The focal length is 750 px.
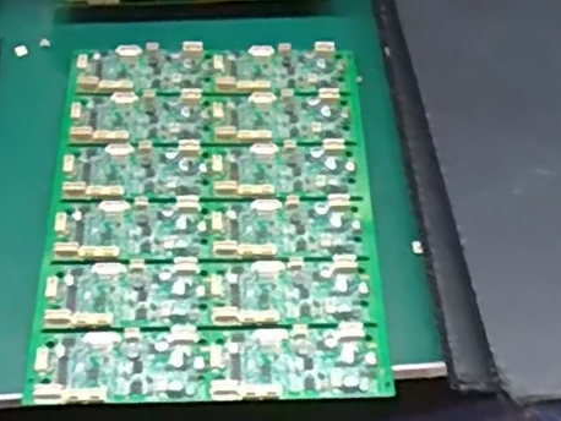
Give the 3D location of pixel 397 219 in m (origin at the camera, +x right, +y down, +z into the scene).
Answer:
(0.057, 0.004, 0.365)

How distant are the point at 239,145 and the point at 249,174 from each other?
1.7 cm

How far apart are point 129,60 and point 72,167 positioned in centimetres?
7.2

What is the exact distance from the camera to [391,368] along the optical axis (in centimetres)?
33.1

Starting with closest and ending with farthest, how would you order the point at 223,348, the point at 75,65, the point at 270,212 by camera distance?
the point at 223,348 → the point at 270,212 → the point at 75,65

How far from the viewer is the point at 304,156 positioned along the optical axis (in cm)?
37.7

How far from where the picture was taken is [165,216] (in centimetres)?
35.8

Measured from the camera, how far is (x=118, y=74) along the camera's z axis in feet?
1.303

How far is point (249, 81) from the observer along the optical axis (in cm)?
39.6

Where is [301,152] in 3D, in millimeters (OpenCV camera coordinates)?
(11, -30, 378)

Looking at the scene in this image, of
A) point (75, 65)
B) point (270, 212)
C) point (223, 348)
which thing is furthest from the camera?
point (75, 65)

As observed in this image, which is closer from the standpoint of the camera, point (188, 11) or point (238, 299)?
point (238, 299)

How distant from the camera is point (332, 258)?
350mm

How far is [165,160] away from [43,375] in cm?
11.6

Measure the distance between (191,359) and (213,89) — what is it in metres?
0.144

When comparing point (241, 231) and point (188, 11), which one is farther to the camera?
point (188, 11)

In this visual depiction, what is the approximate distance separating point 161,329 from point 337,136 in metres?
0.131

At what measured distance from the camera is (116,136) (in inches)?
14.78

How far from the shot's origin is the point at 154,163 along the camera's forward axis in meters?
0.372

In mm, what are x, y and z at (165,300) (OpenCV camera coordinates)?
(-51, 40, 339)

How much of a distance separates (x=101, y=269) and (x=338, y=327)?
11.0 cm

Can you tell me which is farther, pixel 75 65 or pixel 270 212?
pixel 75 65

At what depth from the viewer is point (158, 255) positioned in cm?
35.0
